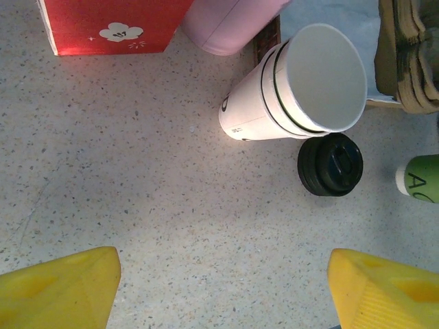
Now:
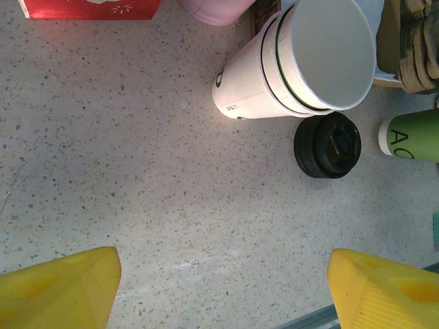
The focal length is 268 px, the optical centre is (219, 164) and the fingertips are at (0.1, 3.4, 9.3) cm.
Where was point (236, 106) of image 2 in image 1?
[241, 129]
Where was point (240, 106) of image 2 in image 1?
[244, 129]
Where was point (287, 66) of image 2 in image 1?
[283, 94]
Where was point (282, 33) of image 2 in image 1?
[279, 65]
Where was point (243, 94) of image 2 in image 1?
[247, 118]
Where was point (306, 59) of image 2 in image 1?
[301, 88]
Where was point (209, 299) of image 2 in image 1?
[216, 315]
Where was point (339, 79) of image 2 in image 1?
[333, 104]
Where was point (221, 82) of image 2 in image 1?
[227, 107]
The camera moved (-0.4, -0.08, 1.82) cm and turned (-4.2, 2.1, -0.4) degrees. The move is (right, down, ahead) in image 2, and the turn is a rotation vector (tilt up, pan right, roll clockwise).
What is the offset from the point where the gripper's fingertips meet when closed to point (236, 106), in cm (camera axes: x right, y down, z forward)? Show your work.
Match in image 1: (241, 129)
Lens distortion: small
Without the rotation = (241, 129) rotated by (4.2, -2.1, 0.4) degrees = (232, 109)
Parallax in x = 232 - 236 = -4 px, too small to triangulate
Depth ≈ 26.4 cm
Right of the camera = (x - centre x) · depth / focal length = (236 - 219) · 26.4 / 268 = 1.7 cm
Down from the camera = (y - centre y) · depth / focal length = (106 - 164) · 26.4 / 268 = -5.7 cm
Offset = (right, down, depth) - fingertips = (1.7, -5.7, 26.4) - (0.1, 3.4, 9.3) = (1.6, -9.1, 17.1) cm
Between the fingers? no
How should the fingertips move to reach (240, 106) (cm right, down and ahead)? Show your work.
Match in image 1: (244, 129)
Lens distortion: small
Without the rotation = (244, 129) rotated by (4.2, -2.1, 0.4) degrees = (235, 109)
Parallax in x = 235 - 240 = -5 px, too small to triangulate
Depth ≈ 25.8 cm
Right of the camera = (x - centre x) · depth / focal length = (240 - 219) · 25.8 / 268 = 2.0 cm
Down from the camera = (y - centre y) · depth / focal length = (106 - 164) · 25.8 / 268 = -5.6 cm
Offset = (right, down, depth) - fingertips = (2.0, -5.6, 25.8) - (0.1, 3.4, 9.3) = (1.9, -9.0, 16.5) cm
Between the fingers? no
